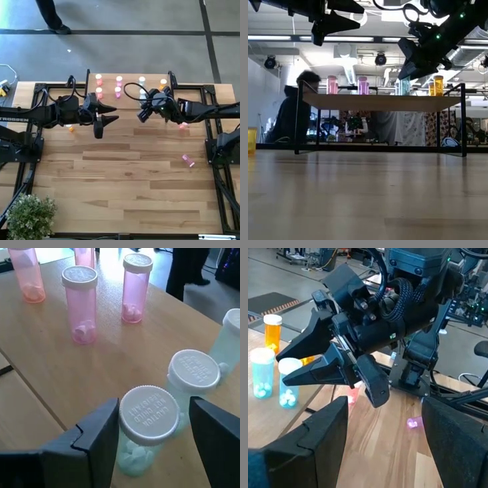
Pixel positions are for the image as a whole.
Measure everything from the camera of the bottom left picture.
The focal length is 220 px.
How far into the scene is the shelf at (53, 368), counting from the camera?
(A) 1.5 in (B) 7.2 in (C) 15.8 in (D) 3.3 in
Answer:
(B)
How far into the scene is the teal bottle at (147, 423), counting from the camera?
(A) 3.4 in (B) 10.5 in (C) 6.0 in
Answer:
(A)
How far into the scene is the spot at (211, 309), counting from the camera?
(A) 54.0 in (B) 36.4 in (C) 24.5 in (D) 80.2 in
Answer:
(D)
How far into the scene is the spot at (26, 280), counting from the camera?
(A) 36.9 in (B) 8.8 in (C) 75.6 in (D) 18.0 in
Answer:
(B)
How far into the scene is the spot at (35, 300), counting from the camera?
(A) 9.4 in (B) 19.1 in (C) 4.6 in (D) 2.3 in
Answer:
(A)
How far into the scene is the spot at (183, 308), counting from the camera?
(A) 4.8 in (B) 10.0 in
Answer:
(B)
